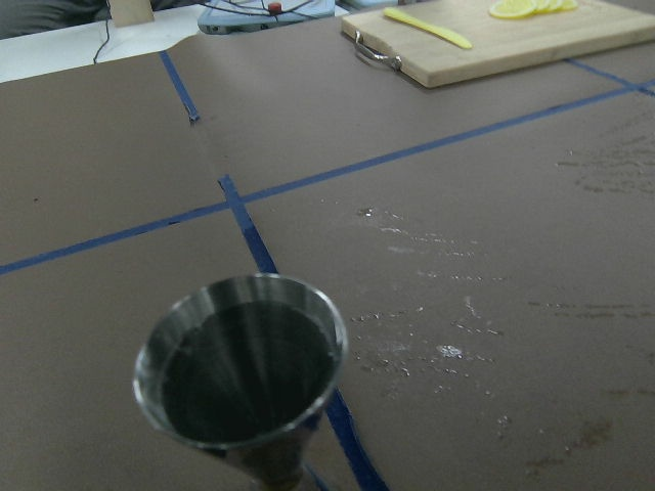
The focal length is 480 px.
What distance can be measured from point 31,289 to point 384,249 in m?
0.228

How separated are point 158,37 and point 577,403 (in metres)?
1.104

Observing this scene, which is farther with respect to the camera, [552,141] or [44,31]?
[44,31]

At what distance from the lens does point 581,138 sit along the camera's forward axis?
39.5 cm

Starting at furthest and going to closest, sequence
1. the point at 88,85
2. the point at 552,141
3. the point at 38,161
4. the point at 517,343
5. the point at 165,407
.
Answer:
the point at 88,85 > the point at 38,161 > the point at 552,141 > the point at 517,343 > the point at 165,407

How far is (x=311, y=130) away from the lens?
1.443 feet

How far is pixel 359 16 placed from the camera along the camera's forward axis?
63.6 centimetres

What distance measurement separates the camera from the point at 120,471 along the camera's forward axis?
0.210 metres

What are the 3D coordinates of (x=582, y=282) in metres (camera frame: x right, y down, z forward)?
(0.147, 0.020, 0.275)

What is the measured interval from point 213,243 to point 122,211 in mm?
91

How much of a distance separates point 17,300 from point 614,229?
1.255 ft

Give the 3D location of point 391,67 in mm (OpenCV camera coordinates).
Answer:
(72, -205, 539)

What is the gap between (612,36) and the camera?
1.737ft

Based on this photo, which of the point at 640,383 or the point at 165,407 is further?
the point at 640,383

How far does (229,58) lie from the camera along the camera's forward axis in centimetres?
59.9

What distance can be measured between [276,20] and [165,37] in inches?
10.12

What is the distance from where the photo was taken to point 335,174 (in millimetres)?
380

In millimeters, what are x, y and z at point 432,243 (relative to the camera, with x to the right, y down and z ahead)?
(68, -3, 309)

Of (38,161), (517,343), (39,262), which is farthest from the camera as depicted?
(38,161)

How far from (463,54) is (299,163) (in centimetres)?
24.2

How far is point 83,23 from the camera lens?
1.266m

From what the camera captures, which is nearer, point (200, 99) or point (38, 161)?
point (38, 161)

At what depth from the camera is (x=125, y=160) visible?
423 mm
